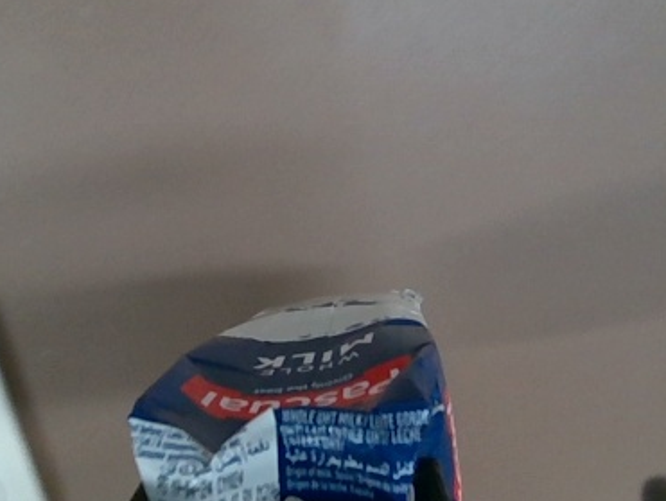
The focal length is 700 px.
[request] How far does the camera sit from the spot at (589, 13)?
[reply] around 424 millimeters
[request] What's the camera's distance to the spot at (245, 264)?
[reply] around 457 millimeters
[request] Distance of the spot at (494, 45) from the lens?
[reply] around 428 millimeters
[request] Camera-to-spot at (83, 376) range?
[reply] around 472 millimeters
[request] Estimate how far from the lens the spot at (221, 151) is.
[reply] around 438 millimeters
